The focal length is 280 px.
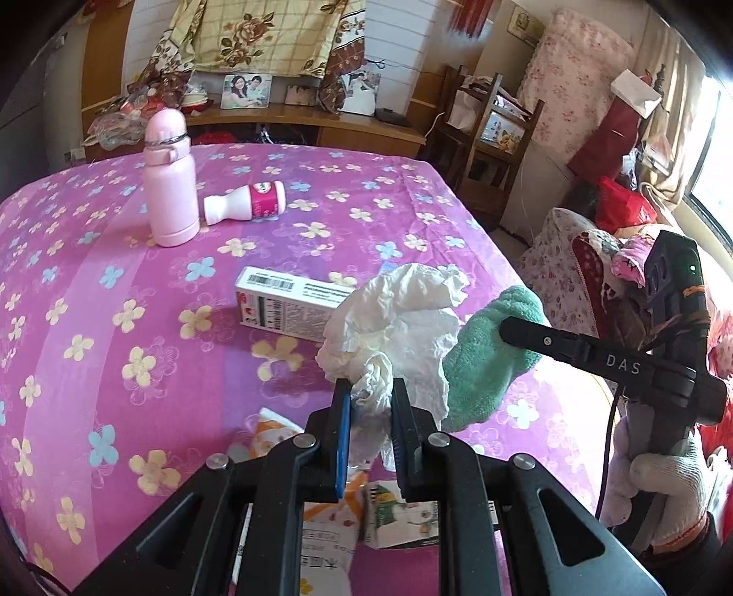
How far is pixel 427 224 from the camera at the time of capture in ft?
1.499

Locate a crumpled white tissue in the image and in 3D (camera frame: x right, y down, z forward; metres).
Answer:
(399, 321), at (0.015, 0.003, 0.125)

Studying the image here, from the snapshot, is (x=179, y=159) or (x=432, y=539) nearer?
(x=432, y=539)

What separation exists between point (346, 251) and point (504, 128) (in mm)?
1396

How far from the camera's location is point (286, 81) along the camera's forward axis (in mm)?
1066

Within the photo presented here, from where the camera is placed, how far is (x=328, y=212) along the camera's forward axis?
0.404 meters

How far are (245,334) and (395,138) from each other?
53.74 inches

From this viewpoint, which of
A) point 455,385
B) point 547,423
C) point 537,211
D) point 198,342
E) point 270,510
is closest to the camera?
point 270,510

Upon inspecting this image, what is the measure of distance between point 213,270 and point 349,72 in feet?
4.457

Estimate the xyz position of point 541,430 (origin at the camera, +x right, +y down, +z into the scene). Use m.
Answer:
(0.190, 0.125, 0.243)

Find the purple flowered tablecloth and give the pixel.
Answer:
(115, 321)

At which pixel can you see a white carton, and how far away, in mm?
(289, 303), 217 mm

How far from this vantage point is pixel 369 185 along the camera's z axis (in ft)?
1.669

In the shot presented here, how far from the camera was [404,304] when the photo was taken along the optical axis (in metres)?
0.126

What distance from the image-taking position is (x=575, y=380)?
0.306 metres

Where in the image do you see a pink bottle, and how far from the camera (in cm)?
(170,184), 22.7 cm

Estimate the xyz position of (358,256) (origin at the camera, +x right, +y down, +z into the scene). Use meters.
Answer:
(-0.009, -0.074, 0.350)

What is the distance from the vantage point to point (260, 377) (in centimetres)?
21.7

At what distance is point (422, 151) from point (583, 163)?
1.010m

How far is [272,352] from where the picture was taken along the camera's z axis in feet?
0.770

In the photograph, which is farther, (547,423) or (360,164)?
(360,164)
